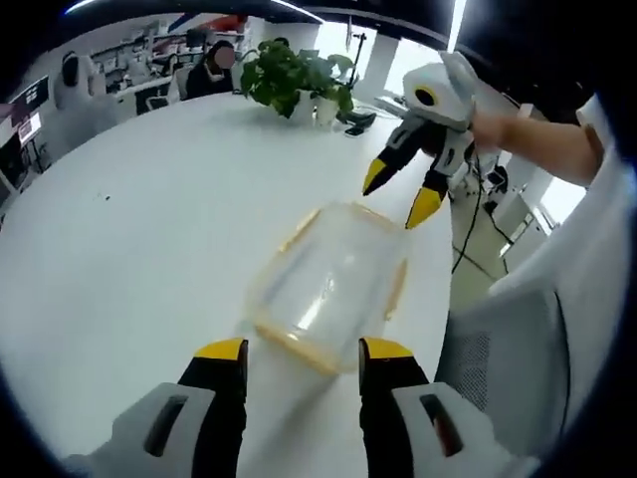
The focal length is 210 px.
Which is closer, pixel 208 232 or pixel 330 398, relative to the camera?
pixel 330 398

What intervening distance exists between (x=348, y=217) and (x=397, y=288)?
14.1 cm

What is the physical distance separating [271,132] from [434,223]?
47.9cm

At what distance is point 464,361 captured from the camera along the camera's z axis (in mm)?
199

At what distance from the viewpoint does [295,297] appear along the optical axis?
0.767ft

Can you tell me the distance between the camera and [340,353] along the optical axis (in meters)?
0.200

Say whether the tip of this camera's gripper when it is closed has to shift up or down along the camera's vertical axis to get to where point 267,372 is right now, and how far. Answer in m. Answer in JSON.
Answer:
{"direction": "down", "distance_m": 0.076}

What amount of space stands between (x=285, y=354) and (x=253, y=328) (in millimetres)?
42

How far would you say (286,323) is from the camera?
211mm

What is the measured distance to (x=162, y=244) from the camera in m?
0.234

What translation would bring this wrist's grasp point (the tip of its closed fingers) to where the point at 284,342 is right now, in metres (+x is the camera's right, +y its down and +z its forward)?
(-0.028, 0.051, 0.072)

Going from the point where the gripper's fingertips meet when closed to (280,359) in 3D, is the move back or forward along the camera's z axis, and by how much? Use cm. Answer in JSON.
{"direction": "forward", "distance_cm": 5.9}

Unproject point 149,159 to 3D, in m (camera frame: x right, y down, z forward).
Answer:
(-0.388, -0.195, 0.358)

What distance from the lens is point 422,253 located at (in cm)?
33.3

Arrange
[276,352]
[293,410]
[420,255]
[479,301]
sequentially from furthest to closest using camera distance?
1. [420,255]
2. [479,301]
3. [276,352]
4. [293,410]

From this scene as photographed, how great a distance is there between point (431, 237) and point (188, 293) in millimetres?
413

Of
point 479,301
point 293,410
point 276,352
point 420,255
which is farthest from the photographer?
point 420,255

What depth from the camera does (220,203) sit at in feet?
1.001

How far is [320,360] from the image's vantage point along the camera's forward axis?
19.1 cm

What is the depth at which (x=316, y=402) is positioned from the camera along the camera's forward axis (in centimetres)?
16.0

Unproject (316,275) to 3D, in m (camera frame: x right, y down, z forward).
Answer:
(0.003, 0.041, 0.260)

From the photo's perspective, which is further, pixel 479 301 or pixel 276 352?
pixel 479 301

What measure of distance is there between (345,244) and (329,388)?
19.6 cm

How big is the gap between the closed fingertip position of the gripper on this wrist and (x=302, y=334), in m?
0.094

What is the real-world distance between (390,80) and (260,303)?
390.2cm

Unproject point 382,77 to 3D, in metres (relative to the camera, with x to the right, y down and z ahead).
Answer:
(1.135, -2.722, 2.550)
